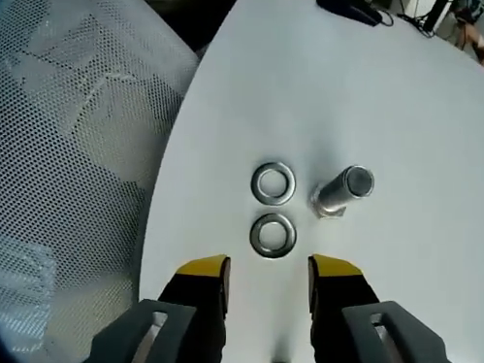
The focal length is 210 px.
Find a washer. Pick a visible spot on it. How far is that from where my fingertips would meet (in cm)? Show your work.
Where the fingertips would meet: pixel (277, 249), depth ≈ 12.8 cm
Washer: pixel (270, 218), depth ≈ 15.6 cm
Ahead = object depth − fingertip depth = 15.6 − 12.8 = 2.8 cm
Right of the fingertips ≈ -0.3 cm
Down from the fingertips ≈ -1.4 cm
Distance = √(ahead² + right² + down²) = √(2.8² + (-0.3)² + (-1.4)²) = 3.1 cm
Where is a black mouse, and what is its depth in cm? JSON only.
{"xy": [340, 3], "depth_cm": 22.6}
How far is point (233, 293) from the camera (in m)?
0.14
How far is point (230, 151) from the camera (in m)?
0.18
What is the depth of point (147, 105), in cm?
19.0
